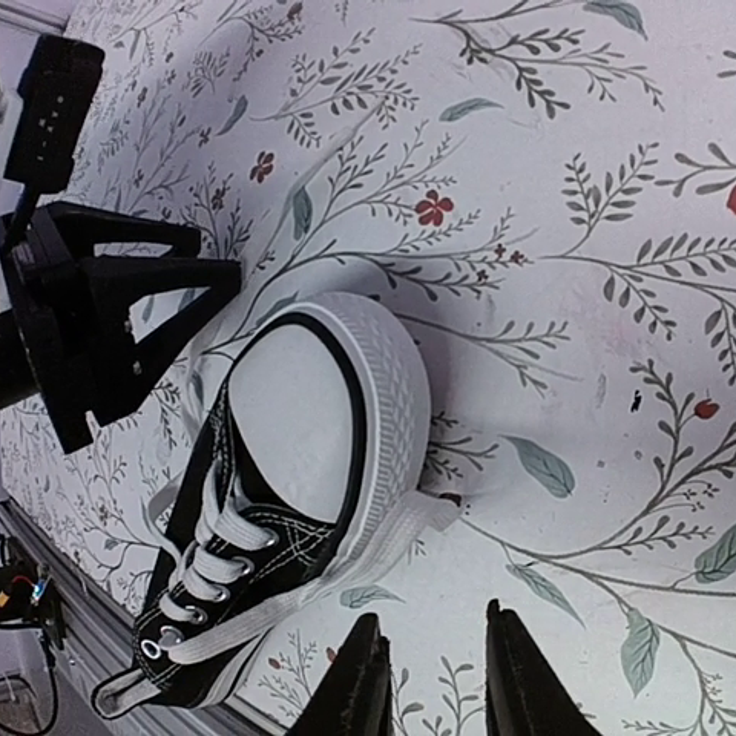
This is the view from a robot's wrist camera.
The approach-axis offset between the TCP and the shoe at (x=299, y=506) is 5.5 cm.
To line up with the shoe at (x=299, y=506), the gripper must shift left.
